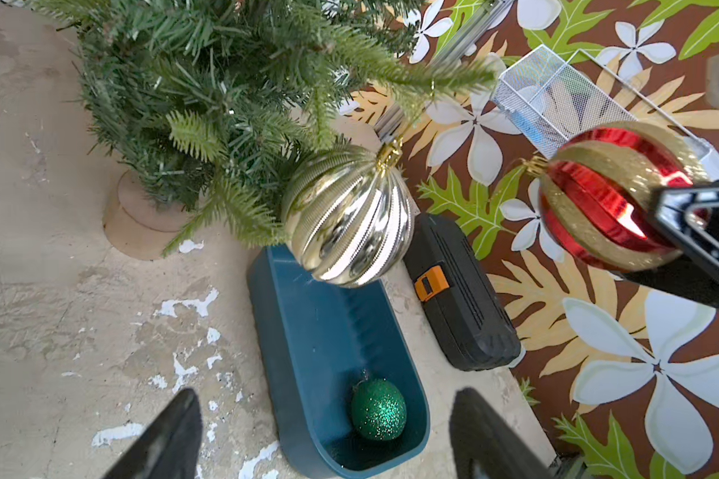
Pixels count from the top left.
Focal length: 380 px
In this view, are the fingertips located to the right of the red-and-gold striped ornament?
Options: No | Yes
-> No
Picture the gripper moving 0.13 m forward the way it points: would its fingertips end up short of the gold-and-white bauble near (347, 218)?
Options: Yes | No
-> No
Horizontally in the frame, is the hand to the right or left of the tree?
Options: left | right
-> right
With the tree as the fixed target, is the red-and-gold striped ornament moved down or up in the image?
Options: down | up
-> up
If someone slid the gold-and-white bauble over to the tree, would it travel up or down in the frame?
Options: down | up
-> up
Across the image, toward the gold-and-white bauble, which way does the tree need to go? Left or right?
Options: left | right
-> right
